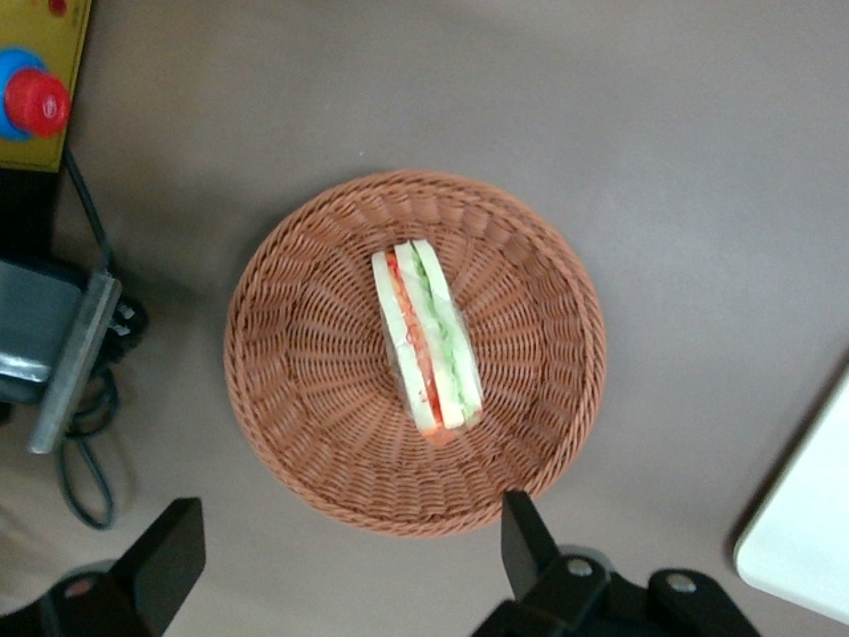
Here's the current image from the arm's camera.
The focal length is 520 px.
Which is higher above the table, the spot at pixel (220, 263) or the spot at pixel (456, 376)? It's the spot at pixel (456, 376).
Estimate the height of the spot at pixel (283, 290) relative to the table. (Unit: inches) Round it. Its height is 1 inch.
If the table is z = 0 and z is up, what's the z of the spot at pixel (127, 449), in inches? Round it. Its height is 0 inches.
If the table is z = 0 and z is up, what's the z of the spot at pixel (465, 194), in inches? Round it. It's 2 inches up.
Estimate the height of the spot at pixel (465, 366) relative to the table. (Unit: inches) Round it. It's 4 inches up.
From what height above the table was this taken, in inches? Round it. The camera is at 17 inches.
